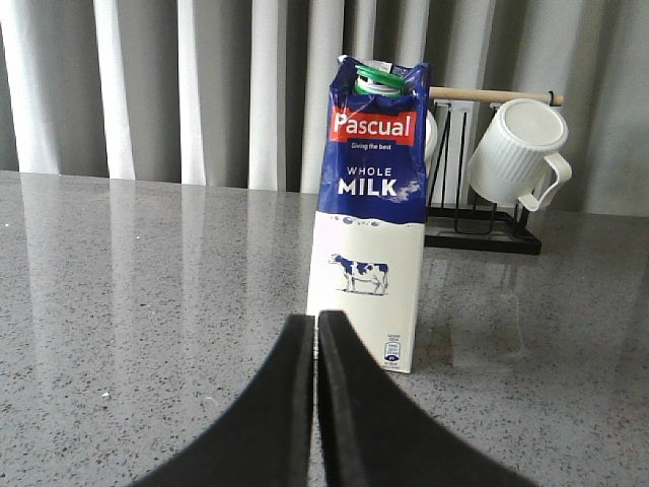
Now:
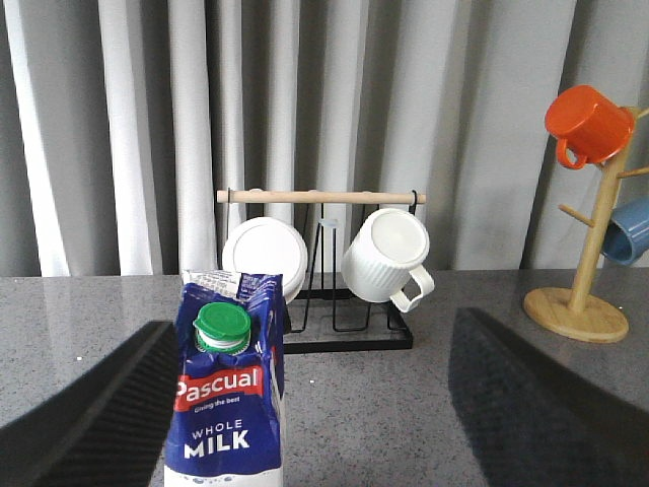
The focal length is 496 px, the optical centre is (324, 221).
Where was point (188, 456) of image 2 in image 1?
[341, 191]
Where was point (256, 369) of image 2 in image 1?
[409, 117]
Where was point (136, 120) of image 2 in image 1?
[277, 36]
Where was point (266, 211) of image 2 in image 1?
hidden
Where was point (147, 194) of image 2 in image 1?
[279, 110]
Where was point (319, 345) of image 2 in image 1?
[440, 240]
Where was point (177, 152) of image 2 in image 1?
[310, 70]
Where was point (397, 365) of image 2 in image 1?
[523, 263]
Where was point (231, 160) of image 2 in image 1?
hidden
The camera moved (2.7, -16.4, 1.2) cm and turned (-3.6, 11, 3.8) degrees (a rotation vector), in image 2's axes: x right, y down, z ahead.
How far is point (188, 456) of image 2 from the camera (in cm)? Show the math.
In image 1: (341, 191)
Lens distortion: small
Without the rotation = (341, 191) rotated by (3.6, -11, -3.8) degrees = (242, 161)
Disparity in y = 161 − 456 = -295 px
Pixels from centre = 161 − 221 = -60 px
Depth = (focal length × move down − pixels from centre × move ahead) ÷ disparity = (496 × (-16.4) − (-60) × 1.2) ÷ (-295) = (-8134.4 − (-72)) ÷ (-295) = -8062.4 ÷ (-295) = 27.3 cm
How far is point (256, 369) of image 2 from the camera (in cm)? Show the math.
In image 1: (409, 117)
Lens distortion: small
Without the rotation = (409, 117) rotated by (3.6, -11, -3.8) degrees = (305, 83)
Disparity in y = 83 − 369 = -286 px
Pixels from centre = 83 − 221 = -138 px
Depth = (focal length × move down − pixels from centre × move ahead) ÷ disparity = (496 × (-16.4) − (-138) × 1.2) ÷ (-286) = (-8134.4 − (-165.6)) ÷ (-286) = -7968.8 ÷ (-286) = 27.9 cm
